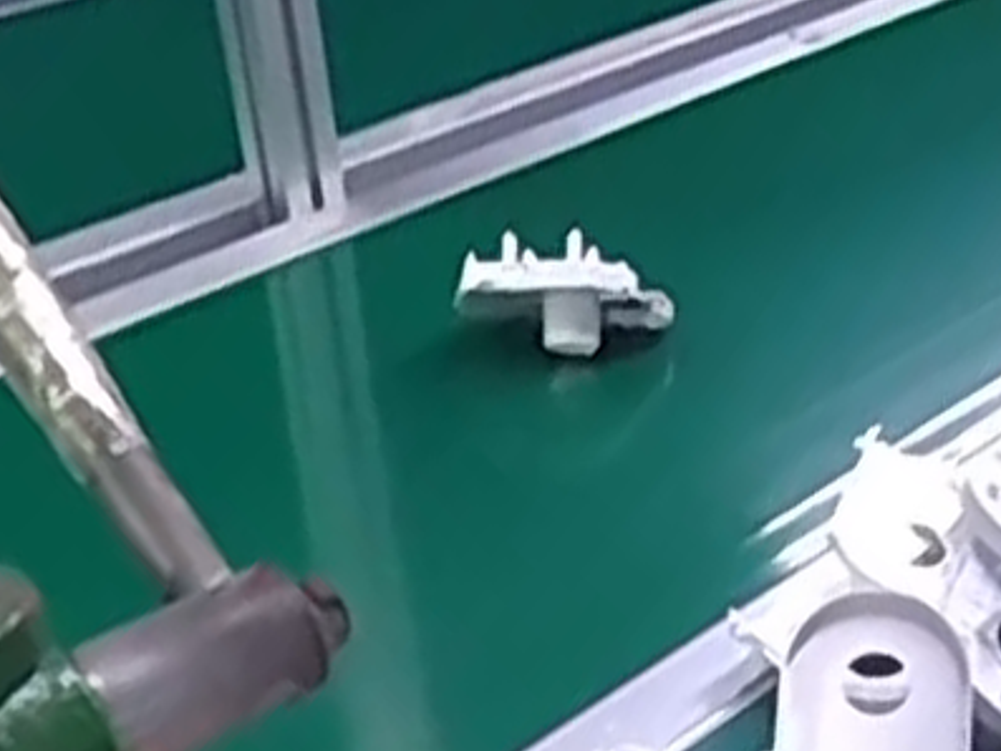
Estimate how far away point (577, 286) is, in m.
0.848
